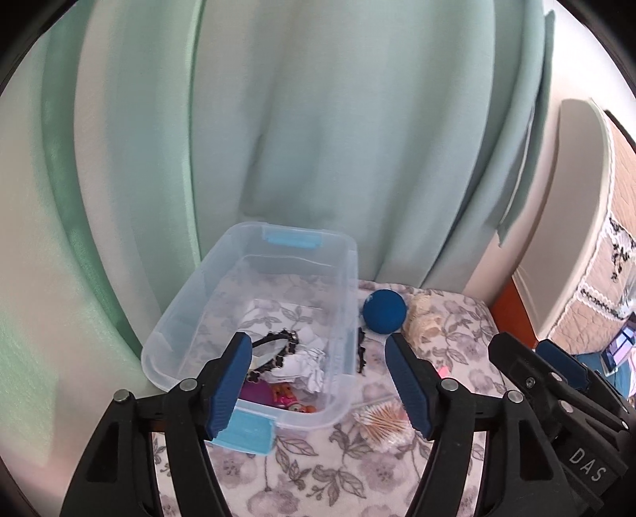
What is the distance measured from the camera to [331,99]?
0.265 metres

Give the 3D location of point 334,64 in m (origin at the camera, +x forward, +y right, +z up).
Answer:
(0.231, 0.022, 0.273)

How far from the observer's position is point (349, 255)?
1.073ft

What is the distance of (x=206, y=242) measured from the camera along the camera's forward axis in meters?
0.421

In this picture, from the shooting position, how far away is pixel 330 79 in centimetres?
24.6

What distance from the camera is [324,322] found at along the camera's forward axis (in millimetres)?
434

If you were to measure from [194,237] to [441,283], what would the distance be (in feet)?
1.693

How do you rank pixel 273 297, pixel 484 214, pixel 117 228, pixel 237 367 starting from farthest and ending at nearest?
pixel 273 297, pixel 484 214, pixel 117 228, pixel 237 367

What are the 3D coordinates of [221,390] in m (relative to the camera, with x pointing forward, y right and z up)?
(0.072, -0.032, -0.040)

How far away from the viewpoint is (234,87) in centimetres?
26.3

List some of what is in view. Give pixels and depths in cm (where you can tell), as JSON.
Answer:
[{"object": "pink toy", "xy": [284, 396], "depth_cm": 29.1}, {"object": "clear plastic bin", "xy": [350, 278]}, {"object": "black beaded headband", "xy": [278, 350]}, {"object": "blue ball", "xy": [384, 316], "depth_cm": 38.1}]

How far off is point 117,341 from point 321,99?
17.17 inches

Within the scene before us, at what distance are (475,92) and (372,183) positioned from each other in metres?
0.229

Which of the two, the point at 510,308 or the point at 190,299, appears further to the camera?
the point at 510,308

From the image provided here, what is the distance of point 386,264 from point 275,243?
21.5 cm

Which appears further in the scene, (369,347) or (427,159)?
(369,347)

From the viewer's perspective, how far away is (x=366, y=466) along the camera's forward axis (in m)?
0.242

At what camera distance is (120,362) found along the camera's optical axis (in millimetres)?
259
